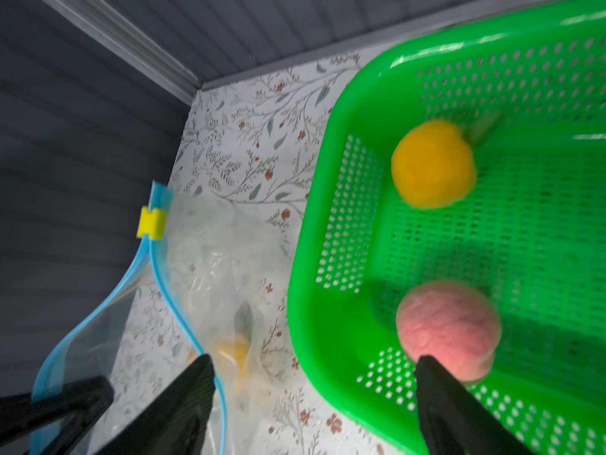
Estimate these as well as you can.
If the gripper were to line up with the pink peach at <449, 331>, would it shift left or right?
right
From the fingertips, how far forward (along the gripper axis) is the pink peach at <449, 331>?
~5.9 cm
